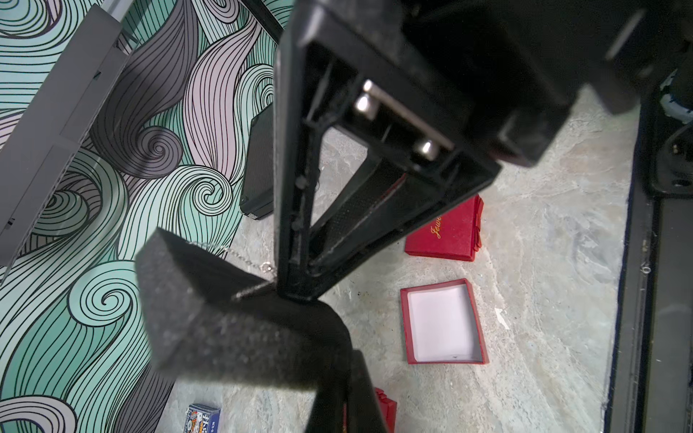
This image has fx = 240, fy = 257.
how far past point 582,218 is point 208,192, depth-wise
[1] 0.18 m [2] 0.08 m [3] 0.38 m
[3] 0.38 m
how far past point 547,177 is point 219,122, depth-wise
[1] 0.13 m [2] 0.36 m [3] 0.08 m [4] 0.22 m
[2] 0.36 m
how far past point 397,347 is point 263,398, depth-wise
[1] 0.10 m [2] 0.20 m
[1] 0.10 m
